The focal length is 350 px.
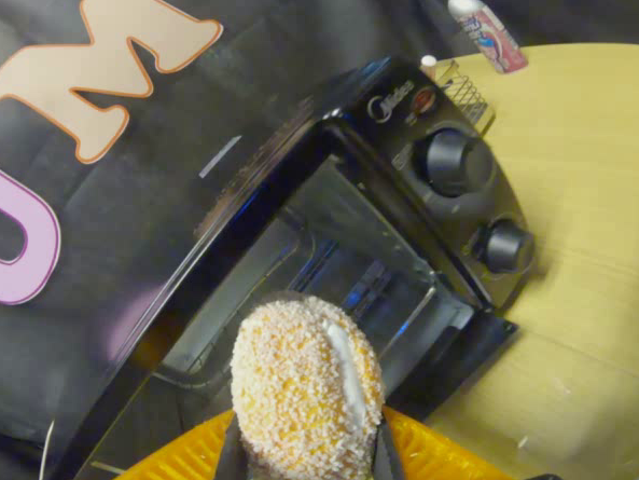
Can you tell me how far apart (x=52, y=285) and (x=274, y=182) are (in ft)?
1.941

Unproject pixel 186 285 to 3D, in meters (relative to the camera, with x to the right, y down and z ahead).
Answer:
(-0.047, 0.018, 0.119)

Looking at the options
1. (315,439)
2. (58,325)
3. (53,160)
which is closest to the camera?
(315,439)

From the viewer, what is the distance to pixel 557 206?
246 millimetres

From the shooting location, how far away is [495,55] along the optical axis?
0.419m

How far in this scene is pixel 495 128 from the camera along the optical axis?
0.377 meters

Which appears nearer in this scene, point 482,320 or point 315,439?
point 315,439

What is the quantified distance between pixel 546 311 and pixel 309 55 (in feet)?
2.021

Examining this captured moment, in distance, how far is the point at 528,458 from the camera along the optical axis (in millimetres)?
135

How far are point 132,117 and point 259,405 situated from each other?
1.840 feet

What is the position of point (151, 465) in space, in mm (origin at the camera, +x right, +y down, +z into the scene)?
(-52, 76, 77)

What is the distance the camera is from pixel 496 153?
34.4 cm

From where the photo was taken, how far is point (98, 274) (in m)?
0.525

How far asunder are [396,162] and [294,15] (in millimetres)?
619

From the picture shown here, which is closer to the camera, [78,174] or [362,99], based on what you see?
[362,99]

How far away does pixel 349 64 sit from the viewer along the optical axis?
2.026ft

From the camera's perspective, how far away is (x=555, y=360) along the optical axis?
170 millimetres

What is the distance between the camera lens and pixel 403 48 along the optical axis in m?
0.658

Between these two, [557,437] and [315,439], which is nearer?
[315,439]

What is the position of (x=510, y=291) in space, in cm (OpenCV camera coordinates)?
(12.6, 3.6, 20.7)

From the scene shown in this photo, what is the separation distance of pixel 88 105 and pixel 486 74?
25.60 inches

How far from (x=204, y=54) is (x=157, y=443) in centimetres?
62.4

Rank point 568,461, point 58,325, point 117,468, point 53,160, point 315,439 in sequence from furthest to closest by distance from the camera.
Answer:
point 58,325
point 53,160
point 117,468
point 568,461
point 315,439
